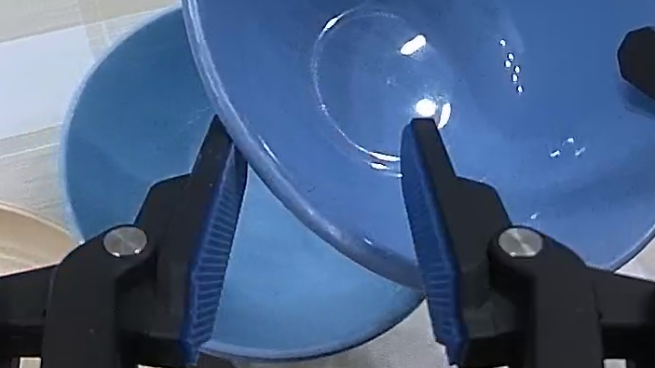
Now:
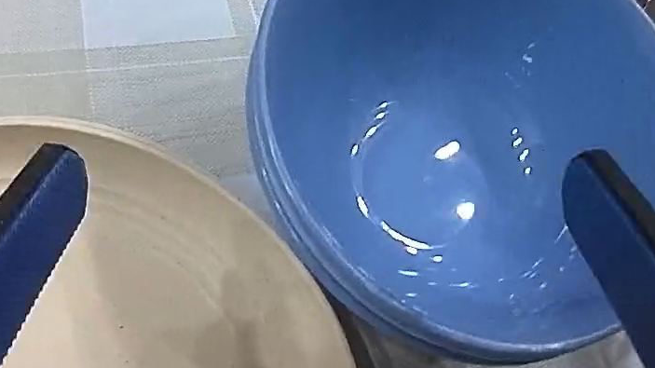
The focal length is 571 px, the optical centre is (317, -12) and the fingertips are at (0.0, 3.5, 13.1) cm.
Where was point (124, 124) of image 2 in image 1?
[20, 196]
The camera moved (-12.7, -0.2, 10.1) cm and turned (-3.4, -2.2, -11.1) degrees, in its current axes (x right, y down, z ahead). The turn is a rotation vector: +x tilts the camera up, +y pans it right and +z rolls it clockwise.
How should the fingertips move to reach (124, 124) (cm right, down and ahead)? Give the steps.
Match in image 1: (20, 196)
Lens distortion: too large to triangulate
Estimated depth: about 28.0 cm
Right of the camera: about -10.1 cm
Down from the camera: about 7.1 cm
From the fingertips = (right, down, depth) - fingertips = (-10.1, 7.1, 28.0) - (0.0, 3.5, 13.1) = (-10.1, 3.6, 14.9) cm
Between the fingers? no
